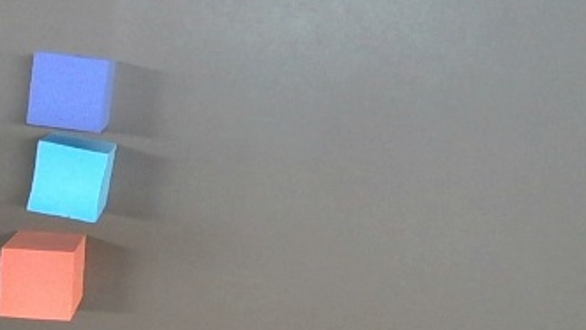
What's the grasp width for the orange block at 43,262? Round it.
7 cm

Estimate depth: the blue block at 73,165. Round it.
57 cm

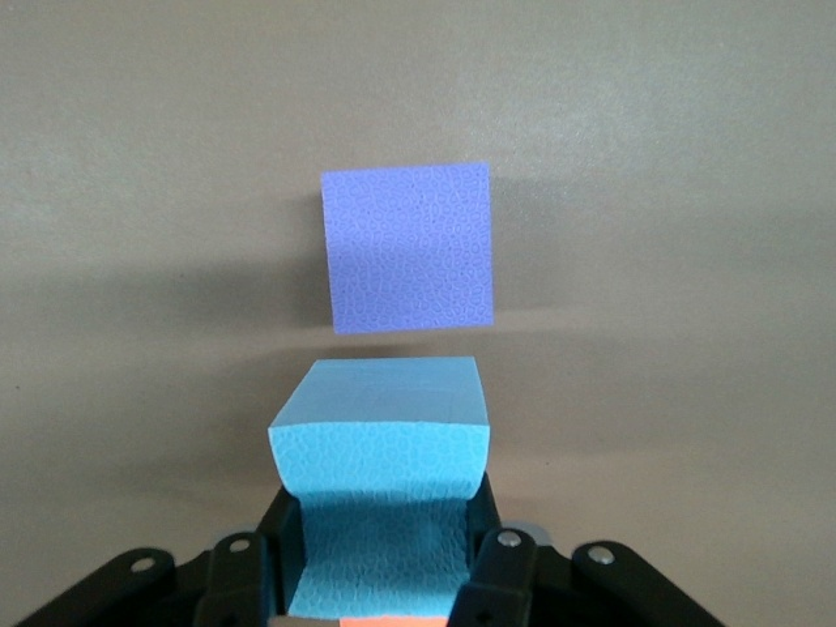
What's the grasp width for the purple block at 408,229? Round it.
6 cm

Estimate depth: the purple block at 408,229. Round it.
18 cm

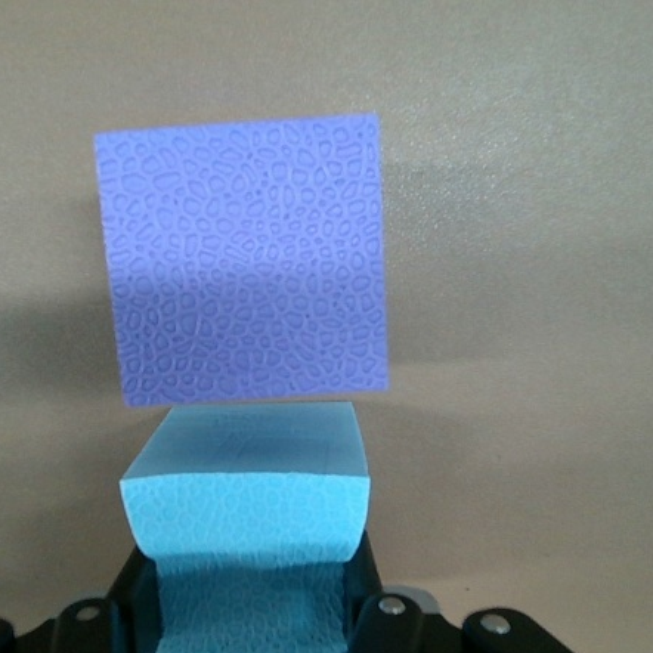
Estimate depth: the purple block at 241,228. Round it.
12 cm

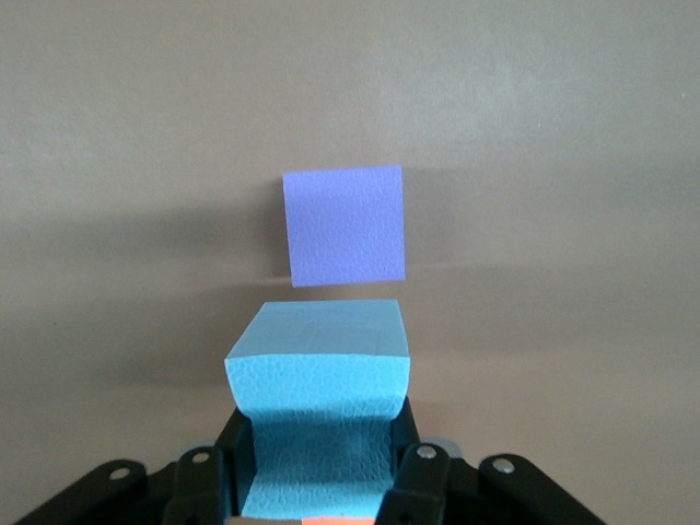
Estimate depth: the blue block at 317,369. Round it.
13 cm

